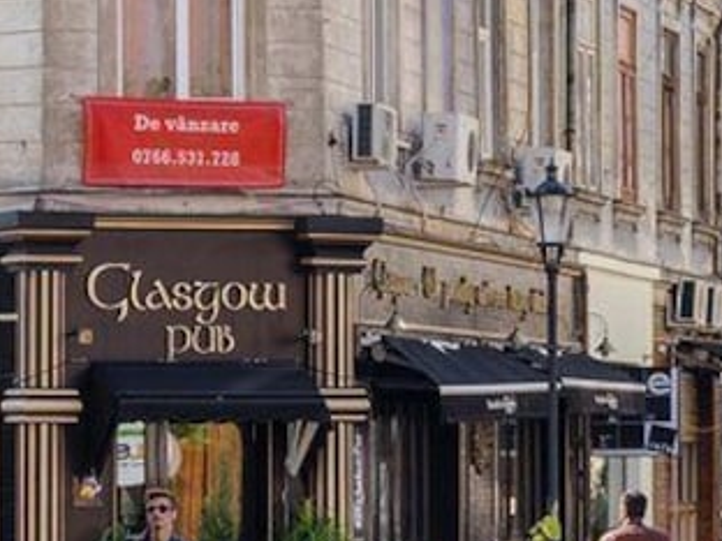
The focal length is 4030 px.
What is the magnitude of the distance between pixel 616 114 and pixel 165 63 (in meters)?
11.3

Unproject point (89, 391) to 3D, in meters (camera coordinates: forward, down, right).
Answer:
(32.22, 0.97, -2.17)

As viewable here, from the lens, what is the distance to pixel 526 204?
128ft

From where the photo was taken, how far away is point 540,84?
40259 millimetres

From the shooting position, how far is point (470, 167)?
3662cm

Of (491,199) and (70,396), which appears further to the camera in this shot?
(491,199)

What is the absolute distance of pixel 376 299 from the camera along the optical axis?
34.4 m

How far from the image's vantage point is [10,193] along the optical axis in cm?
3232

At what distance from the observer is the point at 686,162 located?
46779mm

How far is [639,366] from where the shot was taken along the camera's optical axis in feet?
142

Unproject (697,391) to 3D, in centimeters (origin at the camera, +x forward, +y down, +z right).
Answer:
(4795, 144, 400)

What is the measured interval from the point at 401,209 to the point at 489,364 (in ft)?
5.89

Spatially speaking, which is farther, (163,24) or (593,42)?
(593,42)

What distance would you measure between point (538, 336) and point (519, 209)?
1594 mm

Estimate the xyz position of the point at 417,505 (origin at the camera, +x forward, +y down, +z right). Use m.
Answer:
(36.93, 2.15, 0.52)

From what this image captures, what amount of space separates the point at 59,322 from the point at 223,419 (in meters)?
1.52

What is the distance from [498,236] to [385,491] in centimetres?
385

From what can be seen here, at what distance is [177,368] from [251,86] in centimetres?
248

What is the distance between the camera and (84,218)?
32199 mm

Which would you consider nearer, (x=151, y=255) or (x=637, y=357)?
(x=151, y=255)

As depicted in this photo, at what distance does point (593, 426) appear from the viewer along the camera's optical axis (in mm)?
42490
